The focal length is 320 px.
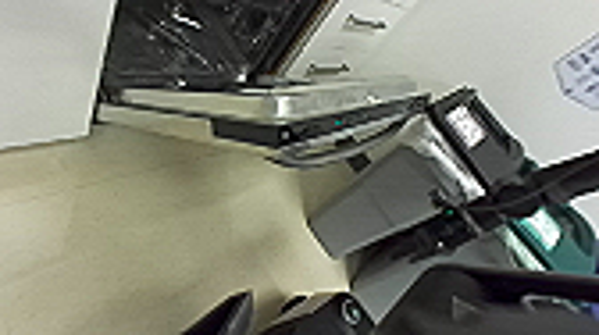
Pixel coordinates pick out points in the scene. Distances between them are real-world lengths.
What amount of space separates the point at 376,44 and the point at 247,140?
114.1 centimetres

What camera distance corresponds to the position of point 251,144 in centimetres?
51.8

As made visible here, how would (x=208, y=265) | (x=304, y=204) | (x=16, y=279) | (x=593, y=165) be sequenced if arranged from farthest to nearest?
(x=304, y=204) > (x=208, y=265) > (x=16, y=279) > (x=593, y=165)

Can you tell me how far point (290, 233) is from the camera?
4.074 ft

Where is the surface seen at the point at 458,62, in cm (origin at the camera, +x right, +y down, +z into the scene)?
(61.2, -40.7, 124.6)

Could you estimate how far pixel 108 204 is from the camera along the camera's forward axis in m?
0.918

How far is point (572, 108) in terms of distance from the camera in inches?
43.56

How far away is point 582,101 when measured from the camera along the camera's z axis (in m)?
1.086

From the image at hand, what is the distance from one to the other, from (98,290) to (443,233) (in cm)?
82.6

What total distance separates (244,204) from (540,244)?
2.905ft

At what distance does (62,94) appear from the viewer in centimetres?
76.0

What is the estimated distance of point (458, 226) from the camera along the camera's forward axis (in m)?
0.617

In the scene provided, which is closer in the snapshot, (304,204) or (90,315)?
(90,315)

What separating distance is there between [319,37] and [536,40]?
0.740 metres

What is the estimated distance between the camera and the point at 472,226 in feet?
1.966

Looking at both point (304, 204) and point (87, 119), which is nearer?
point (87, 119)

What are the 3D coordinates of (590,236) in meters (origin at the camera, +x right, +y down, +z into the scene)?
(0.846, 0.201, 0.939)

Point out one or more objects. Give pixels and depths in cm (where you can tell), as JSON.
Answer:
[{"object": "dishwasher door", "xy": [269, 108]}, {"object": "pale floor", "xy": [133, 222], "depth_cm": 93.0}]
